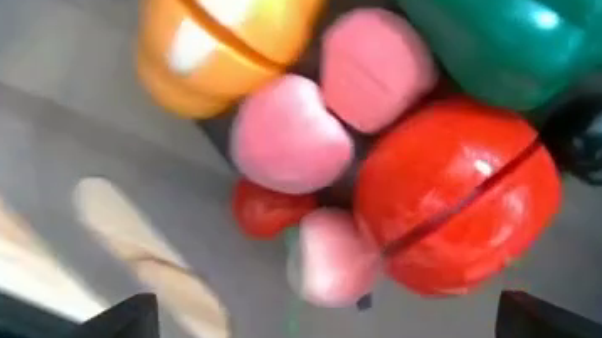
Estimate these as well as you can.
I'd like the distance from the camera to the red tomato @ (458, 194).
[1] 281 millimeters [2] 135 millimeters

2

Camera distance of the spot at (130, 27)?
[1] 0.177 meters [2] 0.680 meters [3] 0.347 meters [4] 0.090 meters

1

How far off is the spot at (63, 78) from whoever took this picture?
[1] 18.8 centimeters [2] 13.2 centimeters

1

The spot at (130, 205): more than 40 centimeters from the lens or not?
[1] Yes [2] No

2

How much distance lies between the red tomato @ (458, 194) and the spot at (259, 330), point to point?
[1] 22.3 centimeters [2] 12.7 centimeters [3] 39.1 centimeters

2

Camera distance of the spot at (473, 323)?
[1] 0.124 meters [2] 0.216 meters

2

